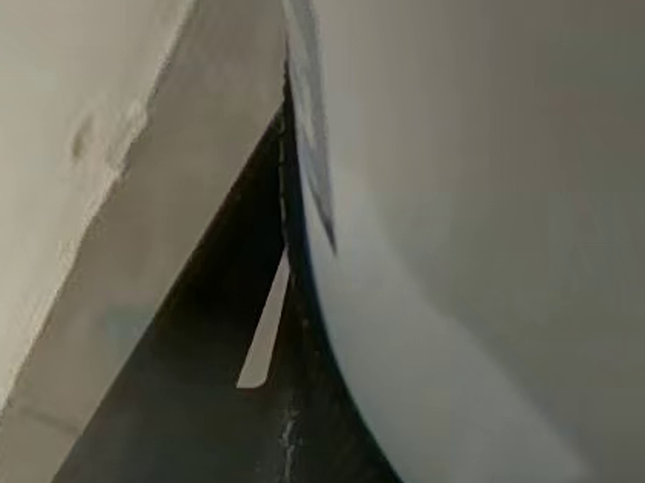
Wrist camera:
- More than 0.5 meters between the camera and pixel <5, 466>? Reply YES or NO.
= NO
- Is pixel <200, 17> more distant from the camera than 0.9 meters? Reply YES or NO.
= NO
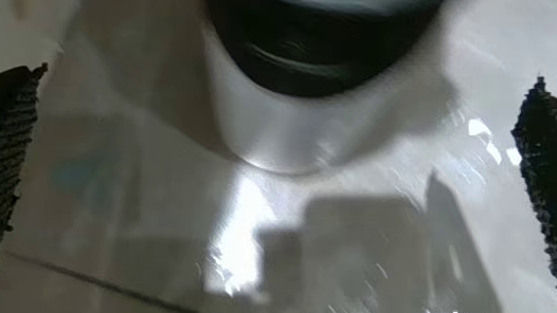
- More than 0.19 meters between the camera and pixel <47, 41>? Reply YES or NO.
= YES
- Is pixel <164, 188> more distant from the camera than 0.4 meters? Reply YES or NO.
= NO
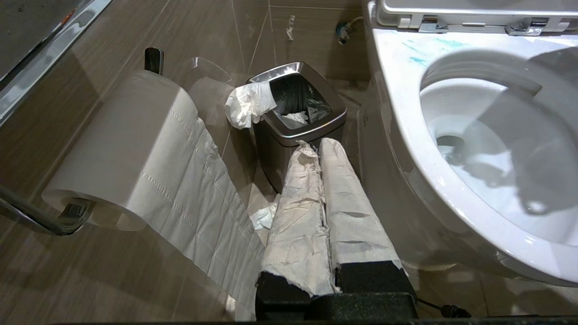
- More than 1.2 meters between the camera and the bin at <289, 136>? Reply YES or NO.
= NO
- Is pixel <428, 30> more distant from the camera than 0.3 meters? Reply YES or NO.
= YES
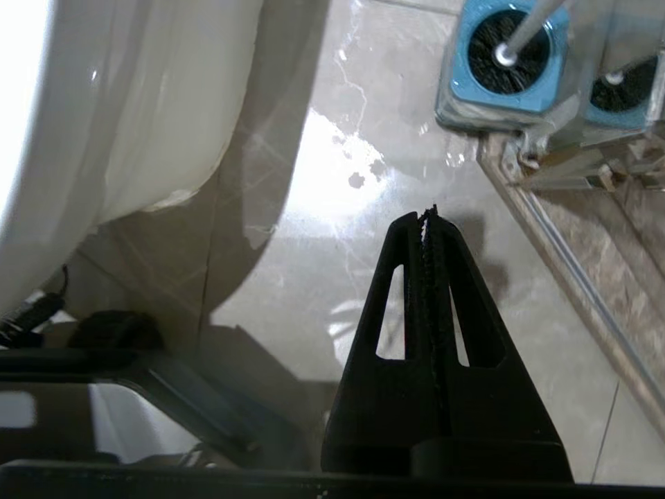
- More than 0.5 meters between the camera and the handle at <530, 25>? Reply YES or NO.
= NO
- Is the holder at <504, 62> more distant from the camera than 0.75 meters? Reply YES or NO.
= NO
